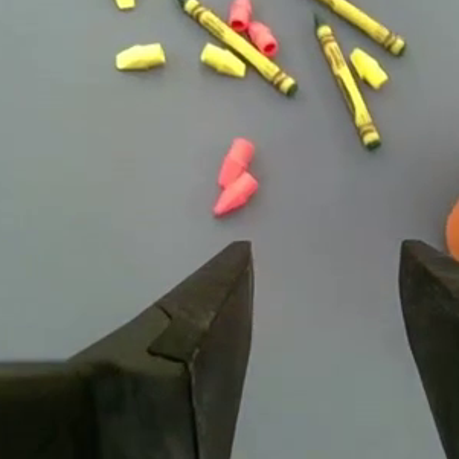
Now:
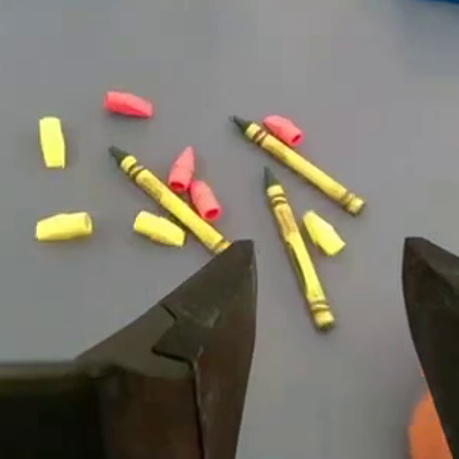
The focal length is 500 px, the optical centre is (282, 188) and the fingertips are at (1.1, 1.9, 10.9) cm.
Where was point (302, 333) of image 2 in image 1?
[352, 150]
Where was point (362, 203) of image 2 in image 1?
[403, 44]
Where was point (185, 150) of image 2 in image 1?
out of view
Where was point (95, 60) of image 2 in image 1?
out of view
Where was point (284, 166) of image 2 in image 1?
[331, 11]
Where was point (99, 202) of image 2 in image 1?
[168, 37]
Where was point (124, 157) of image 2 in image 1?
[187, 0]
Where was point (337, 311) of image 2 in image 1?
[384, 132]
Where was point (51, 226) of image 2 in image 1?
[129, 57]
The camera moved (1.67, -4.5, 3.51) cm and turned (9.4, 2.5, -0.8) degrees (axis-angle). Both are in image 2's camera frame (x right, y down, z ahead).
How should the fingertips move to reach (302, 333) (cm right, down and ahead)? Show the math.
In image 1: (352, 150)
Lens distortion: small
Without the rotation = (352, 150) rotated by (-9.4, -2.5, 0.8) degrees = (330, 233)
Disparity in y = 233 − 333 = -100 px
Pixels from centre = 233 − 188 = 45 px
Depth = (focal length × move down − pixels from centre × move ahead) / disparity = (500 × (-4.5) − 45 × 3.51) / (-100) = (-2250 − 157.95) / (-100) = -2407.95 / (-100) = 24.1 cm
Right of the camera = (x − centre x) × depth / focal length = (302 − 282) × 24.1 / 500 = 1.0 cm
Down from the camera = (y − centre y) × depth / focal length = (333 − 188) × 24.1 / 500 = 7.0 cm
From the fingertips = (right, down, depth) − fingertips = (1.0, 7.0, 24.1) − (1.1, 1.9, 10.9) = (-0.1, 5.1, 13.2) cm
Between the fingers? no
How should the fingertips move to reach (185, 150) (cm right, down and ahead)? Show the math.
In image 1: out of view, so can't triangulate
Depth by eye ≈ 26.8 cm
Right of the camera = (x − centre x) × depth / focal length = (185 − 282) × 26.8 / 500 = -5.2 cm
Down from the camera = (y − centre y) × depth / focal length = (150 − 188) × 26.8 / 500 = -2.0 cm
From the fingertips = (right, down, depth) − fingertips = (-5.2, -2.0, 26.8) − (1.1, 1.9, 10.9) = (-6.3, -3.9, 15.9) cm
Between the fingers? no
